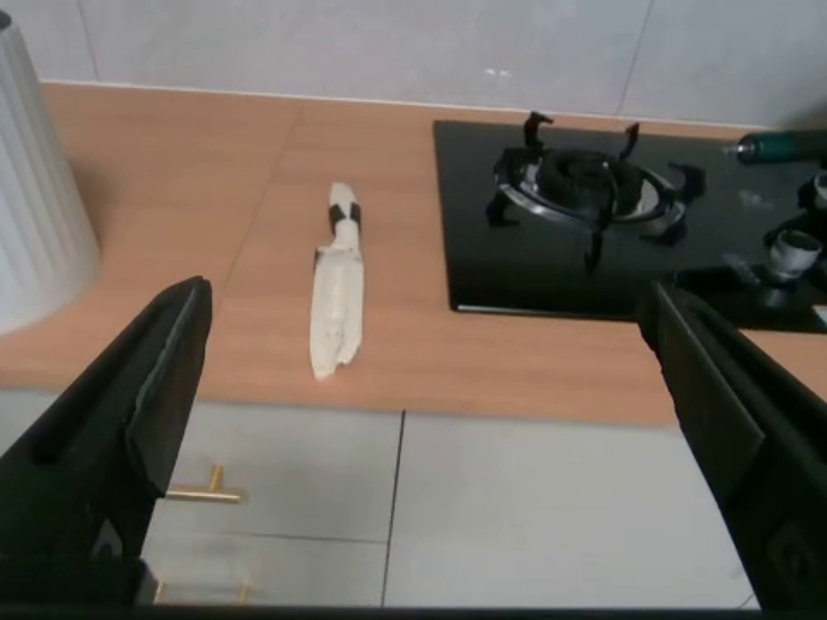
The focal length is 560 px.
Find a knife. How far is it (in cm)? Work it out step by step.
Pixel: (338, 302)
Endpoints: (314, 281), (362, 281)
Size in the image = 362 − 314 = 48 px
Actual size ≈ 4.0 cm
Distance = focal length × actual size / size in the image = 560 × 4.0 / 48 = 46.7 cm
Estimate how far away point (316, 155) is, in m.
0.689
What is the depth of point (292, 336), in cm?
43.1
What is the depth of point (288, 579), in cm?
62.4
